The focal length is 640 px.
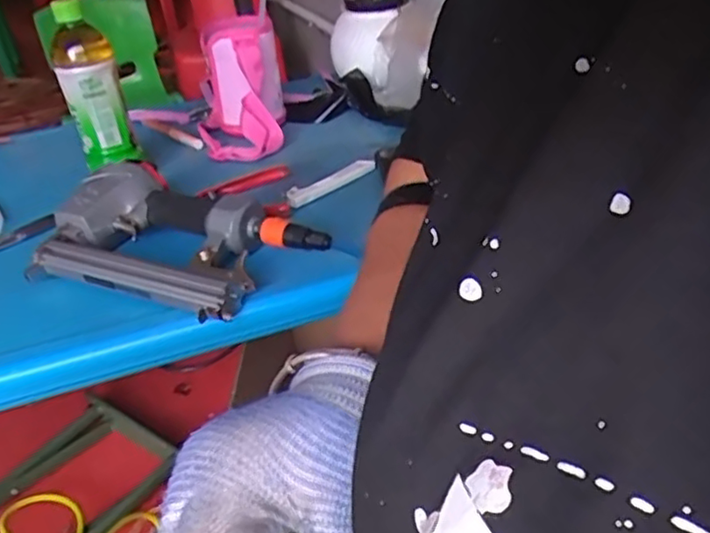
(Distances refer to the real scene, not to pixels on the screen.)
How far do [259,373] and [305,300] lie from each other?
383 mm

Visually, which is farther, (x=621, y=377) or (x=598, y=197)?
(x=598, y=197)

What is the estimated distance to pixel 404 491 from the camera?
160 millimetres

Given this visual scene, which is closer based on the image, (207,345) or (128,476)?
(207,345)

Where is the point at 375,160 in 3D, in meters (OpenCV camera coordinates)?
(0.024, -0.122, 0.745)

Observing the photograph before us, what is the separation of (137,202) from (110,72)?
16.0cm

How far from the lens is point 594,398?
133 mm

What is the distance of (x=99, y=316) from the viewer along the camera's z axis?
0.539 meters

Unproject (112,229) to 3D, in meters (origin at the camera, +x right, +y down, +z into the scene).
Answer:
(-0.239, -0.037, 0.635)

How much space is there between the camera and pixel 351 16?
90.6cm

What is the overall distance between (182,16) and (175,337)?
2.002 metres

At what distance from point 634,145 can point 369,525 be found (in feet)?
0.382

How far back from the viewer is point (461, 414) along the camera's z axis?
0.509 feet

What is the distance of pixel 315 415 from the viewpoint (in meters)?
0.226

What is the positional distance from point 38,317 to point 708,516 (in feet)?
1.803

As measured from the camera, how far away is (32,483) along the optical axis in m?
1.005

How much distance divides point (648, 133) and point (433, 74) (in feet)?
0.594

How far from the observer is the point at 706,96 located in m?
0.138

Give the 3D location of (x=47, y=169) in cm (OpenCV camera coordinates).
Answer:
(-48.3, -15.2, 101.3)

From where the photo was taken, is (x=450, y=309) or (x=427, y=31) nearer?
(x=450, y=309)

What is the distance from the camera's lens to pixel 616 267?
14.1cm

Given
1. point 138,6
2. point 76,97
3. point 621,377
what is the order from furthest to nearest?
point 138,6, point 76,97, point 621,377

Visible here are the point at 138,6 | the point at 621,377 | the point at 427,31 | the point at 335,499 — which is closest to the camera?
the point at 621,377
